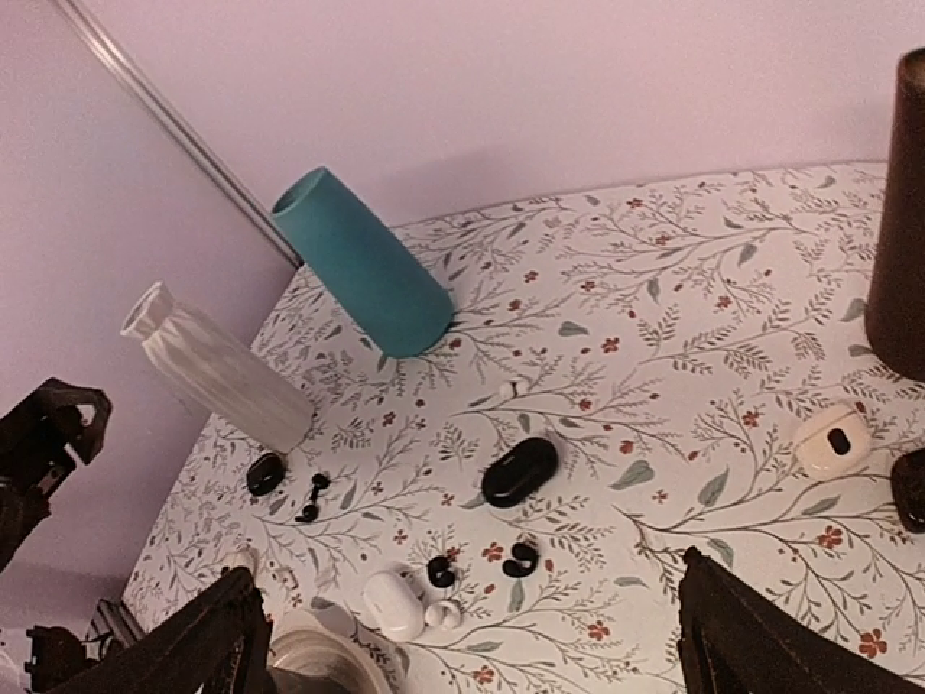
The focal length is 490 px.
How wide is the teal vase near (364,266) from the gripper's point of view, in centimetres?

8.3 centimetres

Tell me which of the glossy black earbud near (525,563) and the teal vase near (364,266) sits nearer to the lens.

The glossy black earbud

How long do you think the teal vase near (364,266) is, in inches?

8.7 inches

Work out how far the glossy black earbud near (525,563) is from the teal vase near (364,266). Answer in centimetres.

29.9 centimetres

